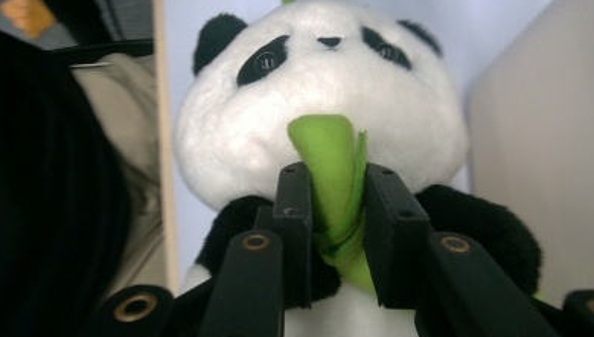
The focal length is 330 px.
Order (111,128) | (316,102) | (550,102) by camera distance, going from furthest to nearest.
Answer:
(111,128) → (550,102) → (316,102)

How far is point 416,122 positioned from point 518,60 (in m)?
0.081

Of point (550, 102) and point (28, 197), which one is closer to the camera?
point (550, 102)

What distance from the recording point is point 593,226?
0.388ft

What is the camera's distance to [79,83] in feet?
1.089

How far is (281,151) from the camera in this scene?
0.355 feet

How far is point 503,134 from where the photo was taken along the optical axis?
0.175 metres

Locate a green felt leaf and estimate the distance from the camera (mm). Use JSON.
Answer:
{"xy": [326, 145], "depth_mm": 98}

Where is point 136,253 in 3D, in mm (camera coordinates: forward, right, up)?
(337, -162, -86)

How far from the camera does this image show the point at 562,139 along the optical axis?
13.1 cm

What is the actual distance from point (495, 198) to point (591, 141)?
2.80 inches

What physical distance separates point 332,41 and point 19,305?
1.018 ft

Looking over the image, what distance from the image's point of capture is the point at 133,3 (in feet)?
3.345

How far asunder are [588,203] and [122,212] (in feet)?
1.141

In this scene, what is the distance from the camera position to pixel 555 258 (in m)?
0.137

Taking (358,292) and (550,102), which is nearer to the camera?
(358,292)

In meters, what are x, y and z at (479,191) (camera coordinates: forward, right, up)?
(0.204, 0.114, -0.014)

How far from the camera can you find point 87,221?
0.297 meters
